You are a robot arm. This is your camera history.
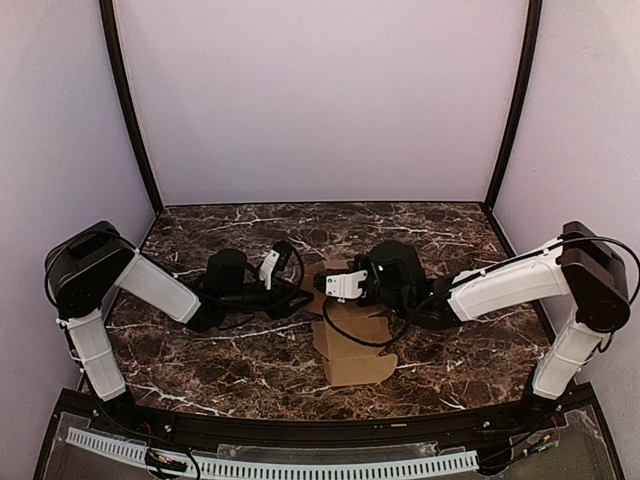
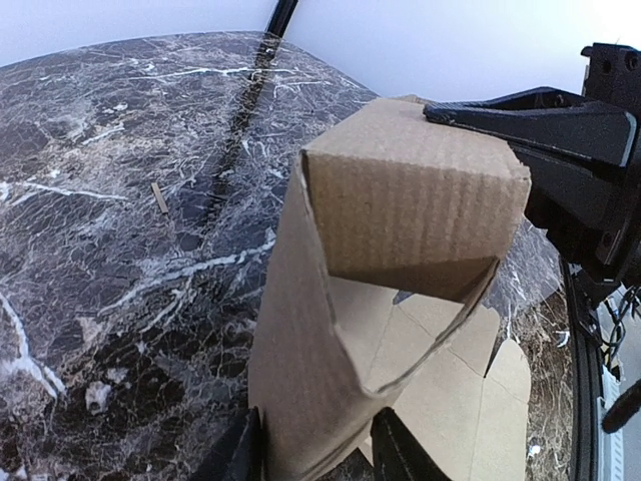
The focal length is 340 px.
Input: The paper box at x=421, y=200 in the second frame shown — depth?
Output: 0.079 metres
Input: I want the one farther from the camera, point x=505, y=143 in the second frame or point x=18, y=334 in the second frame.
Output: point x=18, y=334 in the second frame
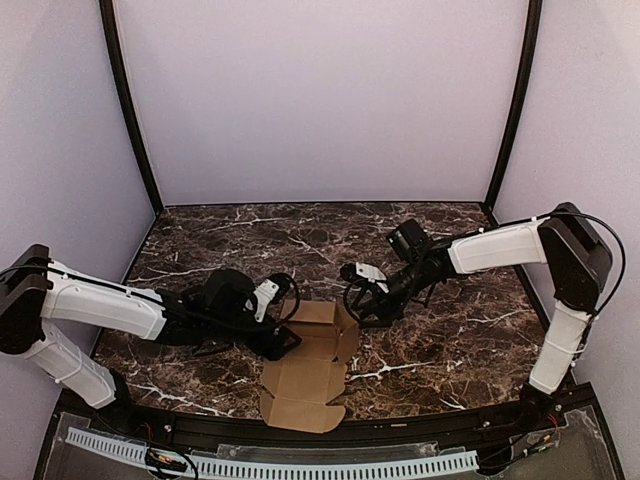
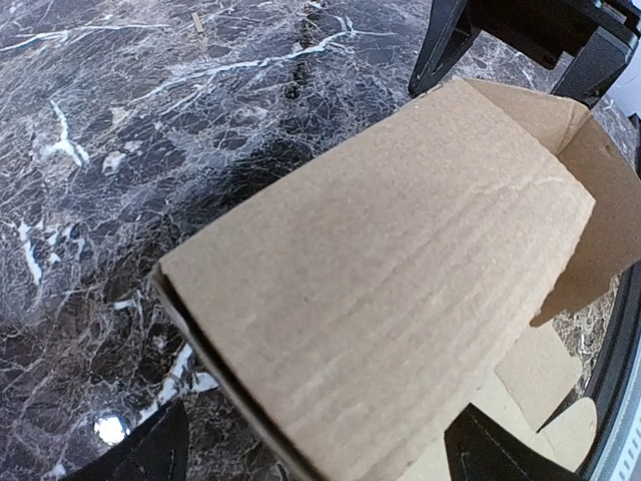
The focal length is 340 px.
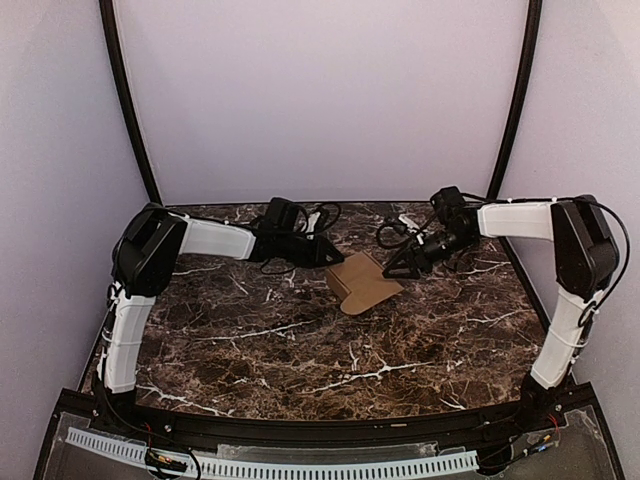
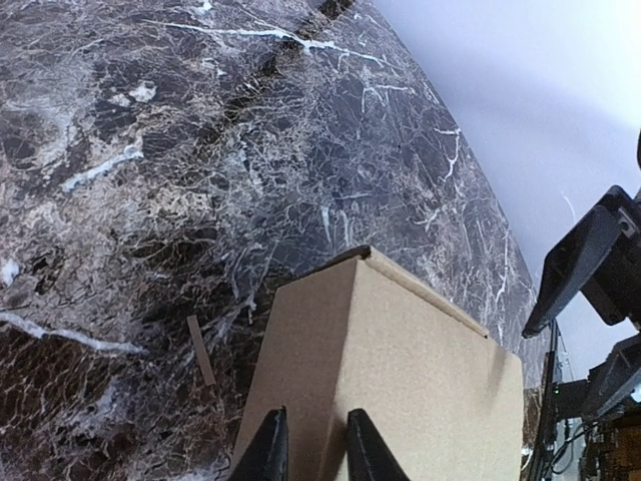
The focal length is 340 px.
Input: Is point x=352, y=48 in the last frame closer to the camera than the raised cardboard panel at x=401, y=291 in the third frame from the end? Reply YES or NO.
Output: NO
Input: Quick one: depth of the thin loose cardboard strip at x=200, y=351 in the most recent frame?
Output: 0.133 metres
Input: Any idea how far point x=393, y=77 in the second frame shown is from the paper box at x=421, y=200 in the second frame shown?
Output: 0.627 metres
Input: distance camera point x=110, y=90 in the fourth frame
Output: 0.187 metres
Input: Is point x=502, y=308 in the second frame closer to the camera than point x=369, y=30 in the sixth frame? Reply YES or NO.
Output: YES
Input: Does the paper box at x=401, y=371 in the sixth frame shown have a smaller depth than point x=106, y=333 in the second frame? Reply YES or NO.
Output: YES
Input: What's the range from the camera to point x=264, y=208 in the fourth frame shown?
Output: 0.068 metres
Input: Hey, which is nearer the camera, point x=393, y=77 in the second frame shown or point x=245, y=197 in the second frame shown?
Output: point x=245, y=197 in the second frame shown
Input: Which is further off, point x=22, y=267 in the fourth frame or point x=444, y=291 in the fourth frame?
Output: point x=22, y=267 in the fourth frame
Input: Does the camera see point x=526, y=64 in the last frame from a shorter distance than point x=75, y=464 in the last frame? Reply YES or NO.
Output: NO
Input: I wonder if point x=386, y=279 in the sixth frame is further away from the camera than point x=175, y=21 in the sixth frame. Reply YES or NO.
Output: NO
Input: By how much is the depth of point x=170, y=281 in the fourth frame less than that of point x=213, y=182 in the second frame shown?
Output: 0.192 metres
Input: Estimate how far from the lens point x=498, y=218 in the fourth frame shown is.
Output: 0.071 metres
